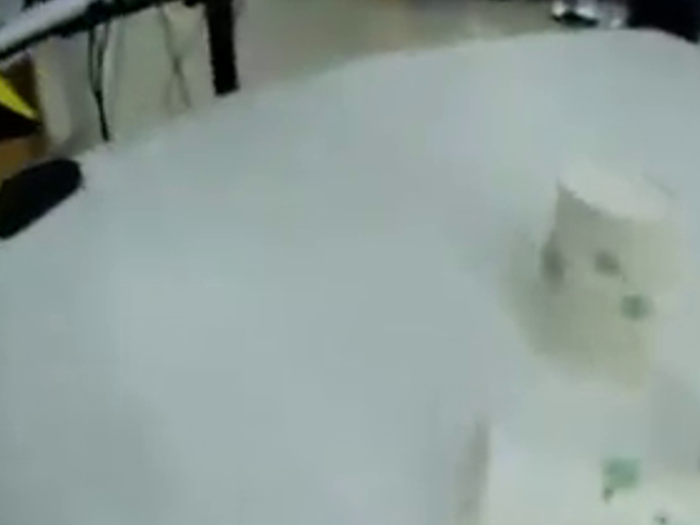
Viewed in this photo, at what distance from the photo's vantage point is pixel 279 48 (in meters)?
3.532

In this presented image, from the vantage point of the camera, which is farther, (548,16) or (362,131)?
(548,16)

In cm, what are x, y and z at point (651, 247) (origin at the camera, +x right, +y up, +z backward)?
(11.7, 0.8, -18.6)

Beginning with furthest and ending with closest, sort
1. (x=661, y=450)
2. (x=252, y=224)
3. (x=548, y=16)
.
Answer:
1. (x=548, y=16)
2. (x=252, y=224)
3. (x=661, y=450)

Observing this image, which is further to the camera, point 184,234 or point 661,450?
point 184,234

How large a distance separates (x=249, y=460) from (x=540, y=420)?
125mm

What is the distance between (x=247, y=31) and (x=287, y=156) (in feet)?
13.646

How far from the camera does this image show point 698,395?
0.203 meters

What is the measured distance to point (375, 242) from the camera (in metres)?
0.318

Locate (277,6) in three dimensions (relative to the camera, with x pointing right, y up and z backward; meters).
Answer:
(-0.884, 2.413, -4.728)

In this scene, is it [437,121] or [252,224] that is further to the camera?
[437,121]

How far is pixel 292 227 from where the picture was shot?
341mm

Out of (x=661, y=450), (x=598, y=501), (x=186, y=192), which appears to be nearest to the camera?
(x=598, y=501)

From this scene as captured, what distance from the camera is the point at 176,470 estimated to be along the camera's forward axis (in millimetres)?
209

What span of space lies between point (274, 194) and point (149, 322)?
134mm

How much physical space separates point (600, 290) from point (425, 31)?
13.019ft

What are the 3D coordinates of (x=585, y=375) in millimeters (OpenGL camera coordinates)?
(107, -52, -223)

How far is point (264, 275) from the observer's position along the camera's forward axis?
0.999 feet

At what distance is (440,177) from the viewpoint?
0.377 meters

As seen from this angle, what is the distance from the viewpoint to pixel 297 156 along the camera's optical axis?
0.421 m

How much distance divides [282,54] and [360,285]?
3505 millimetres

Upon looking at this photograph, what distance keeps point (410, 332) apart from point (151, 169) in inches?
11.75

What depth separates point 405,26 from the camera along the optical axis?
152.10 inches
